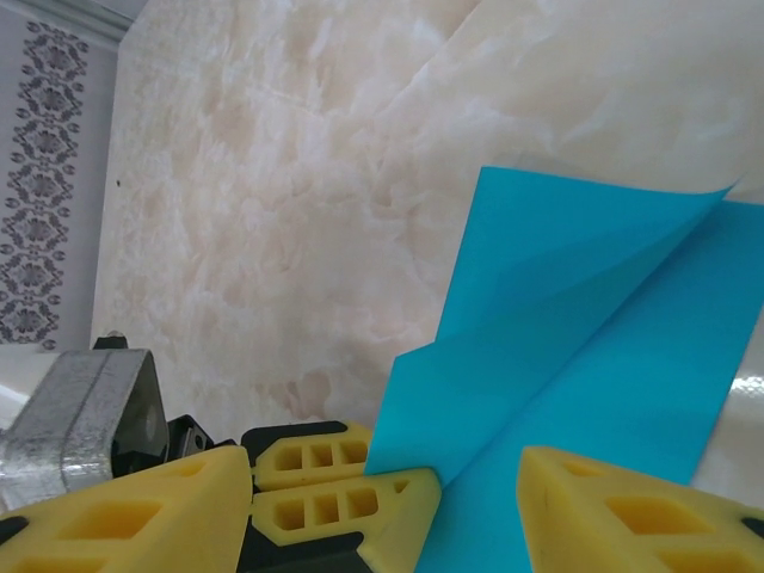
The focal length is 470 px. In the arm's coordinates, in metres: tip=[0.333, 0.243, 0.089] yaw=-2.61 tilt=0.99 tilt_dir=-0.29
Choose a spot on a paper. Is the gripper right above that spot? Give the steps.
Paper: pixel (603, 305)
Spot straight below the gripper: (563, 439)
Gap right in the picture: about 0.018 m
Gap up in the picture: about 0.039 m
Picture right, in the arm's axes = (cos(yaw), sin(yaw)) = (cos(-2.61), sin(-2.61)) = (-0.862, -0.507)
Picture up, in the arm's axes = (-sin(yaw), cos(yaw)) = (0.507, -0.862)
Move = gap right * picture right + gap up * picture up = 0.018 * (-0.862, -0.507) + 0.039 * (0.507, -0.862) = (0.004, -0.043) m
New position = tip + move = (0.333, 0.243) + (0.004, -0.043) = (0.337, 0.200) m
Distance to move = sqrt(0.004^2 + (-0.043)^2) = 0.043 m
Lined up (within 0.02 m)? 0.043 >= 0.02, so no
